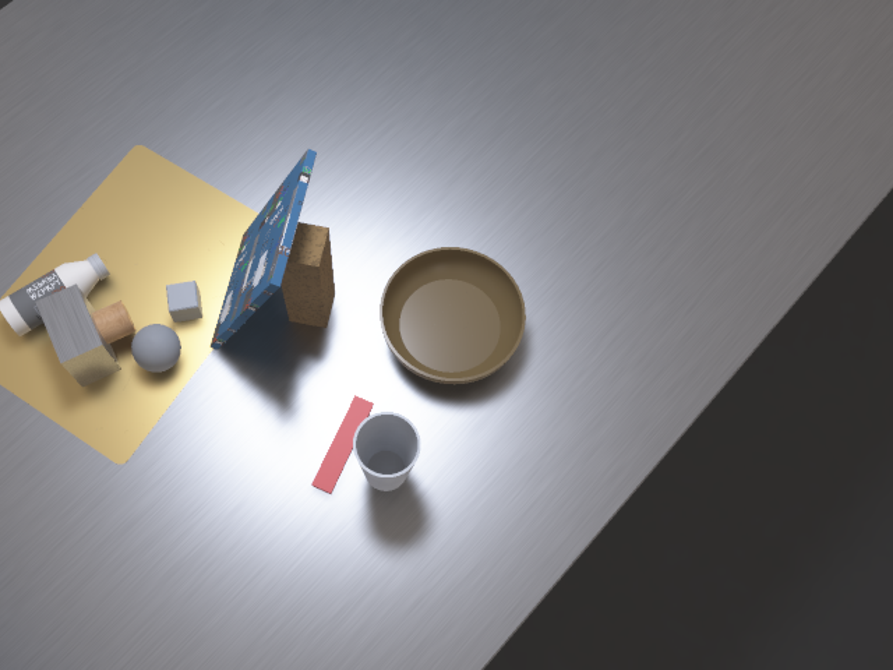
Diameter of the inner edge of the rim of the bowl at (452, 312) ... 15.9 centimetres
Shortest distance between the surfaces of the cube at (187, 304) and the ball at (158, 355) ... 1.7 centimetres
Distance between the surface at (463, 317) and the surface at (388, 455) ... 18.7 centimetres
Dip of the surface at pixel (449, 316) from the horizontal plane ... 0 deg
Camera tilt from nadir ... 22 deg
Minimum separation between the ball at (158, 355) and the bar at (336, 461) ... 19.8 centimetres
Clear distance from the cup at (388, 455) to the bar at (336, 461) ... 1.9 centimetres
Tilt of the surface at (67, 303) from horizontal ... 0 deg
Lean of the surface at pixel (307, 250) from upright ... 90 deg
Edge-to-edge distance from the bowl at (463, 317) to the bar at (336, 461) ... 5.4 centimetres
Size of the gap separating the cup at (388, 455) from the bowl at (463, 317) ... 7.5 centimetres
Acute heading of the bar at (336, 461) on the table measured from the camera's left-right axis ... 67 deg
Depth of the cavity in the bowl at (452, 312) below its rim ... 3.8 centimetres
